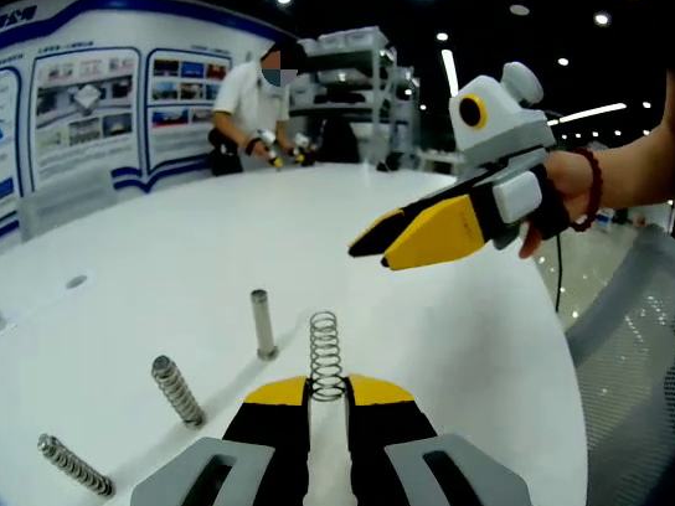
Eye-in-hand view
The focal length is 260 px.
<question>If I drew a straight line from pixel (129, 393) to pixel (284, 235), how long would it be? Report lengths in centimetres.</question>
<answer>34.3 cm</answer>
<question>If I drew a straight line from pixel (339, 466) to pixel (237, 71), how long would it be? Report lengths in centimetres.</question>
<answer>152.3 cm</answer>
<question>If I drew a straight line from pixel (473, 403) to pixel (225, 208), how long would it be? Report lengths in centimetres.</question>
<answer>61.0 cm</answer>
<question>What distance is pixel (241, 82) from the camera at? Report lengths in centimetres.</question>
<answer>109.2 cm</answer>
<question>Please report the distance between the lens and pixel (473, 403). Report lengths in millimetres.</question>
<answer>149 mm</answer>
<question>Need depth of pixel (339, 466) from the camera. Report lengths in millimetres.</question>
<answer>113 mm</answer>
